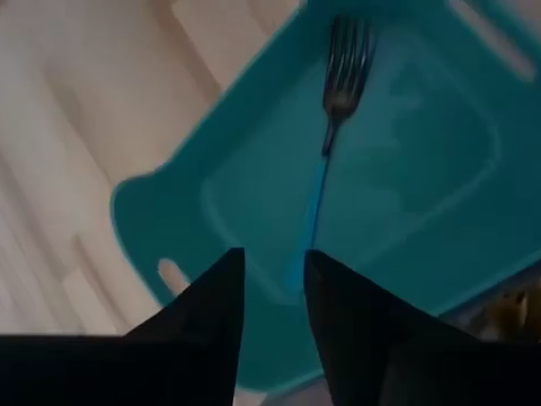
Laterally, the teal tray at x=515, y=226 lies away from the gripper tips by 0.13 m to the right.
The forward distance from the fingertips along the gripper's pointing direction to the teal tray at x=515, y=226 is 0.08 m.
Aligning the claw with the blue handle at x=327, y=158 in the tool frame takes 0.04 m to the right and 0.01 m up.
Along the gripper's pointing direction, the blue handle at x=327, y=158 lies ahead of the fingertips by 0.13 m.
